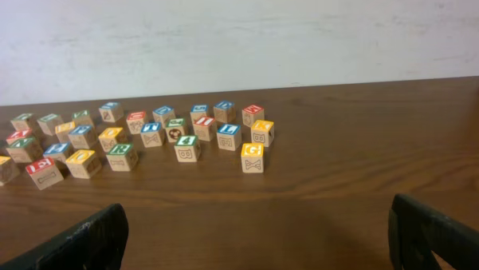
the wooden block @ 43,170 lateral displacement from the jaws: 11.4 in to the left
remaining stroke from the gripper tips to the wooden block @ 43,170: 8.8 in
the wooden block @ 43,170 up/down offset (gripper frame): 5.0 in down
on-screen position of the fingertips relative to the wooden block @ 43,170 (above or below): below
